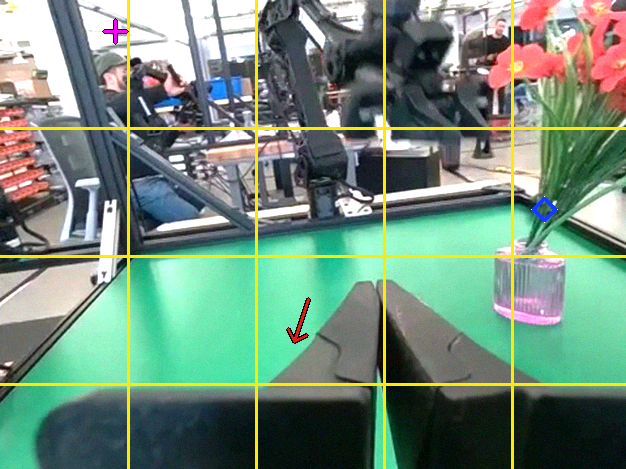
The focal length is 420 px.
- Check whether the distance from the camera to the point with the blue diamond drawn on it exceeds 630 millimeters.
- no
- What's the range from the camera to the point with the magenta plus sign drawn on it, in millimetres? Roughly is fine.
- 4164 millimeters
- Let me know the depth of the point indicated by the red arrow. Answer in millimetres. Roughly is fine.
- 457 millimeters
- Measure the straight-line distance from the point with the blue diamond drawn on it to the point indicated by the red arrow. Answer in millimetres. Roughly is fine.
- 281 millimeters
